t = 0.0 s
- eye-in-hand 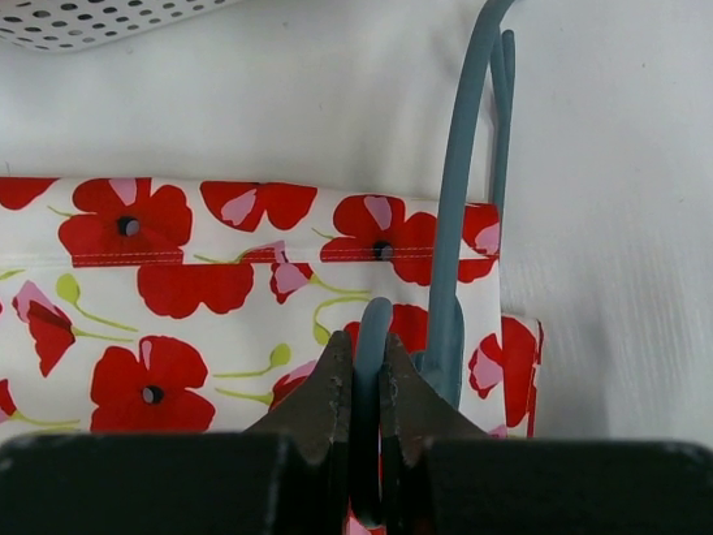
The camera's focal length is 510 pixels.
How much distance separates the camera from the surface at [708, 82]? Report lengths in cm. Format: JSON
{"result_cm": 27.9}

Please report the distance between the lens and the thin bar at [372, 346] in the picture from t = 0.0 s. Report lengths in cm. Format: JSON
{"result_cm": 11.9}

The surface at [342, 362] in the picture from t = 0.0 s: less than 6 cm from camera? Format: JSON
{"result": false}

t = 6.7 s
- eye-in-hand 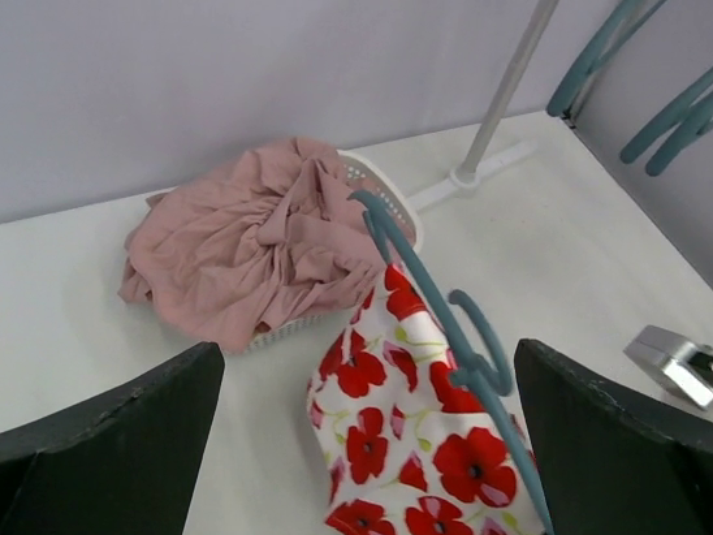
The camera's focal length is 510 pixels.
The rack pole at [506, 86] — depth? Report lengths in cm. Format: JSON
{"result_cm": 69.6}

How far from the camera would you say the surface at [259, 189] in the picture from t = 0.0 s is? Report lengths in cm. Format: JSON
{"result_cm": 25.1}

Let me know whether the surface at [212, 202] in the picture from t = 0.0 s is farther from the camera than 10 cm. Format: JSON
{"result": true}

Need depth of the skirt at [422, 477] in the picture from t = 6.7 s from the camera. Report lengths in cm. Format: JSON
{"result_cm": 38.8}

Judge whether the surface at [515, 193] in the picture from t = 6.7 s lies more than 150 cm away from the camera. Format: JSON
{"result": false}

